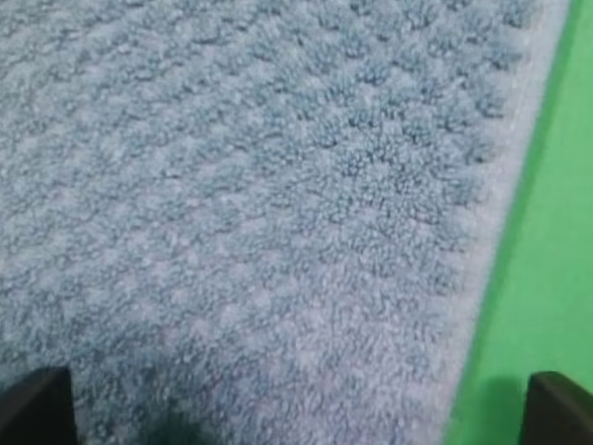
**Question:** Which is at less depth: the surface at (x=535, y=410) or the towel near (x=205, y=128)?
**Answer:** The surface at (x=535, y=410).

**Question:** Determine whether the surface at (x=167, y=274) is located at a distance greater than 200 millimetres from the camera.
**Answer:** No.

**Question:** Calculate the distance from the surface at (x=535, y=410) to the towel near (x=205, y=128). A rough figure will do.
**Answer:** 84 millimetres.

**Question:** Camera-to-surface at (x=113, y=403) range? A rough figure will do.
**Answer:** 144 millimetres.

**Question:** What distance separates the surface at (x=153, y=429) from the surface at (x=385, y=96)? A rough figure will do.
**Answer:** 88 millimetres.

